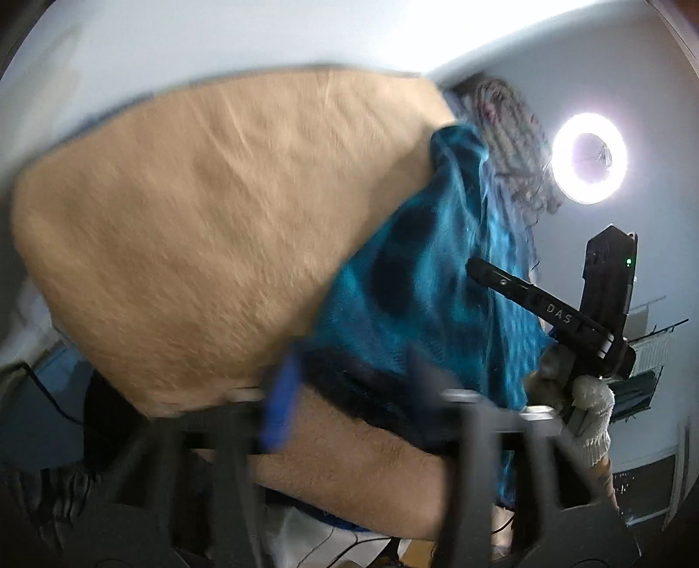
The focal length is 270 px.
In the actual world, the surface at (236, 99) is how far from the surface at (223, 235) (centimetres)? 9.9 centimetres
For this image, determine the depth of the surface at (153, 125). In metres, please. 0.096 metres
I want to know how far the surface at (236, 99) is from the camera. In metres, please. 0.137 metres
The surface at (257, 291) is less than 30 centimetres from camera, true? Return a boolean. true
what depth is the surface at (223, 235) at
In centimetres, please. 11.8 centimetres
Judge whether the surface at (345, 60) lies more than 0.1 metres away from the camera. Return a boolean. true
